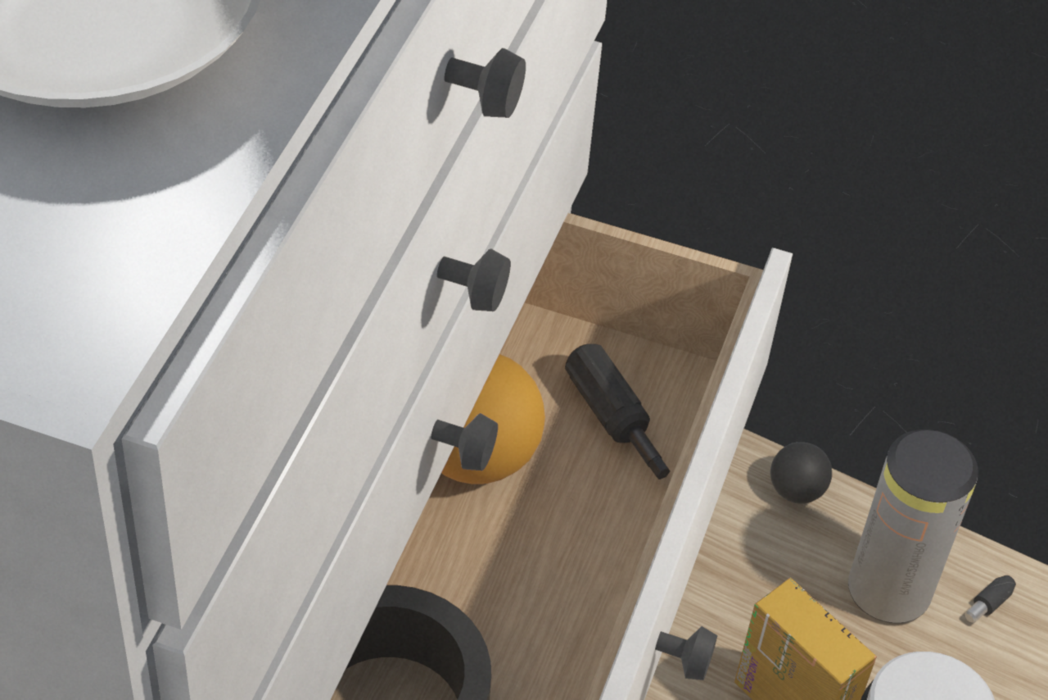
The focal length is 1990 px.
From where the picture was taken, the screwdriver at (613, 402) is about 1147mm away.
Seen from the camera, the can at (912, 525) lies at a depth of 1162mm.
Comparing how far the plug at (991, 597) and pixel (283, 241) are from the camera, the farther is the plug at (991, 597).
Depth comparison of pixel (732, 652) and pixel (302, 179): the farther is pixel (732, 652).
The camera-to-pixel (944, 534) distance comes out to 1170mm.
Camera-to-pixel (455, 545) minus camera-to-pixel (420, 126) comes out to 338mm.
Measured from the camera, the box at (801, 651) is 1126mm away.
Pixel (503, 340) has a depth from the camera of 1054mm.
